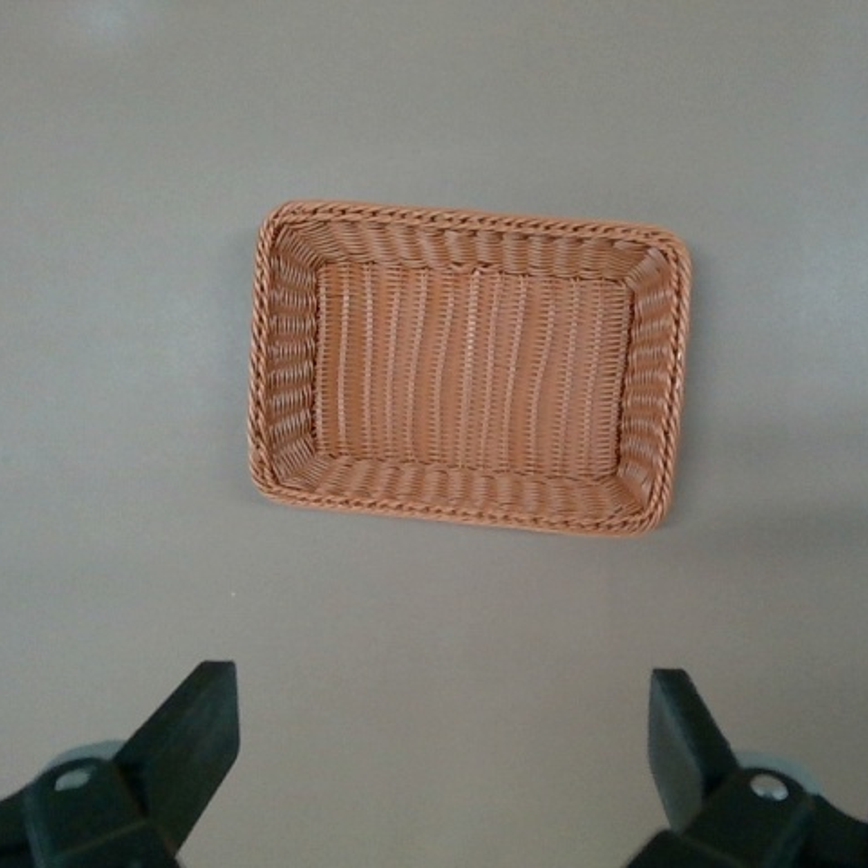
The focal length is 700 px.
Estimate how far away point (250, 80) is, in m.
0.604
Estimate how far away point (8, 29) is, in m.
0.612
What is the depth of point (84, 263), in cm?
62.8
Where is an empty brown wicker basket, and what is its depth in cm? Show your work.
Pixel: (474, 221)
Opposite edges: (249, 351), (684, 385)
Size in the image = sqrt((684 - 249)**2 + (385 - 351)**2) = 436 px
Real size ~ 34.7 cm
Distance = focal length * real size / size in the image = 700 * 34.7 / 436 = 55.7 cm
